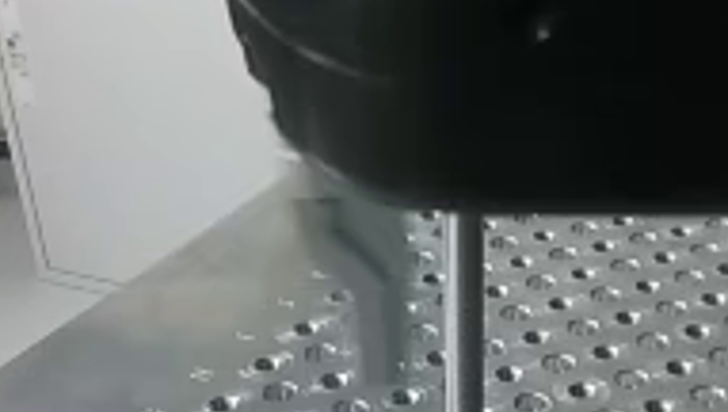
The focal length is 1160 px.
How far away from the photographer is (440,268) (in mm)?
352

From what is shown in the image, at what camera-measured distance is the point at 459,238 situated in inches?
8.78

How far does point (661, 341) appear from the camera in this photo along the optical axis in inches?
12.16

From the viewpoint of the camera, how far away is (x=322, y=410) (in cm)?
28.6

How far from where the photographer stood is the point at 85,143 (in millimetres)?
1651

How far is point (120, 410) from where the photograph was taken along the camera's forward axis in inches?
11.47

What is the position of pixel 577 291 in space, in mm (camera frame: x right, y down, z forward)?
(62, 25, 335)

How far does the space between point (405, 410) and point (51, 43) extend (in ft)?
4.61

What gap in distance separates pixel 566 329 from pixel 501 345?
0.02 metres

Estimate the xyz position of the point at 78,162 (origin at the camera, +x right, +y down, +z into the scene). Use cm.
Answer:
(-39.1, -5.8, 167.5)

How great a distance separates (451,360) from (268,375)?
80mm

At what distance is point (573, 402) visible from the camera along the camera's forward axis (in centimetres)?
28.3

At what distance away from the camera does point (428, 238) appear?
37.0 cm

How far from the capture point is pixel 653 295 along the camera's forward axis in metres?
0.33

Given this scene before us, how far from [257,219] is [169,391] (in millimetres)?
103

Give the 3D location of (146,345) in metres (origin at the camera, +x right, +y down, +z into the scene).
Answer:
(-0.058, 0.038, 0.320)

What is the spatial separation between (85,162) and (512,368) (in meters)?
1.43
